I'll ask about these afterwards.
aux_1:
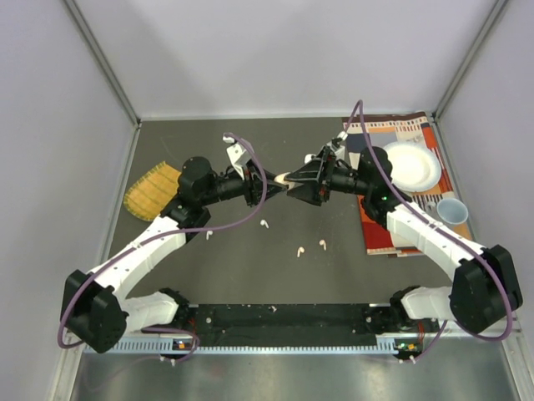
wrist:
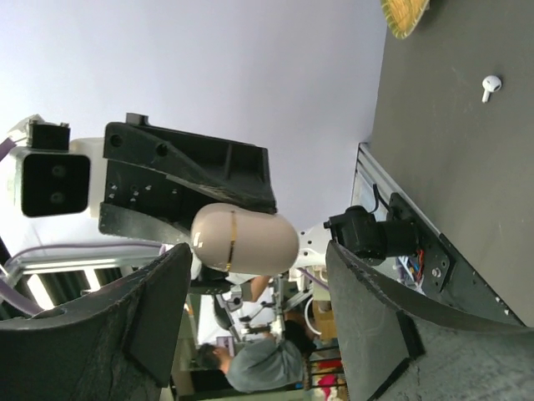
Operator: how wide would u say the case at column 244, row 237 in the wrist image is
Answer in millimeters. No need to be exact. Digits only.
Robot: 25
